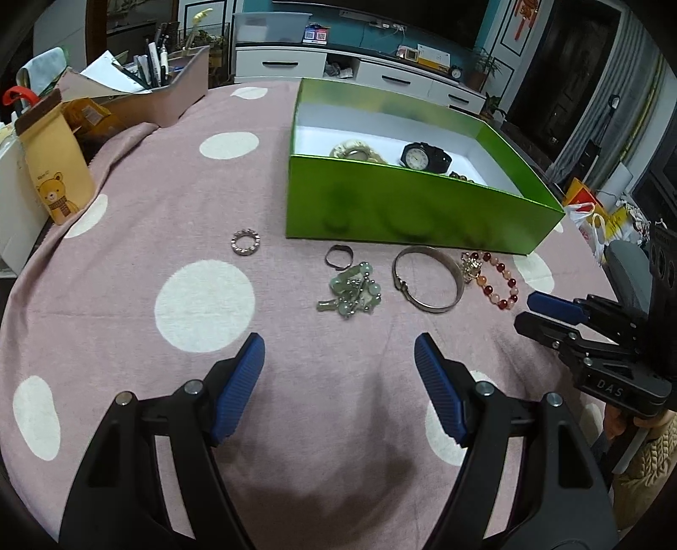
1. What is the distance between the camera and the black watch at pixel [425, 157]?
around 26.8 centimetres
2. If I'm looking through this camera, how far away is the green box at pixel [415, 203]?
around 17.6 centimetres
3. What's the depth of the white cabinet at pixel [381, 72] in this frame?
around 143.3 centimetres
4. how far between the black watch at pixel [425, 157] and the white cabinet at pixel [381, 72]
around 172.1 centimetres
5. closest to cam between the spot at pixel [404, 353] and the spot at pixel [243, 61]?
the spot at pixel [404, 353]
